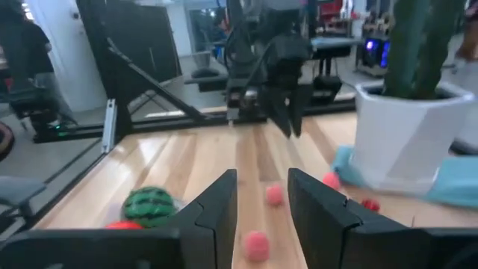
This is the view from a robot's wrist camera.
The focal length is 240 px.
When laying out callouts, which side of the pink berry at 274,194, right or left, is nearer the gripper? Return JSON.
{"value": "left"}
Tapping the pink berry on its right side as the camera sees it: will that move the pink berry away from the green striped melon? Return JSON.
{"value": "no"}
Taking max over x of the image's centre point and the white pot at 408,129, which would be picked, the object or the centre? Return JSON.
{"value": "the object"}
To back off from the green striped melon, should the gripper head right or left in the camera's view? Return JSON.
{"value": "right"}
Is the cloth at 453,190 closer to the left or right edge of the photo? Return JSON.
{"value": "right"}
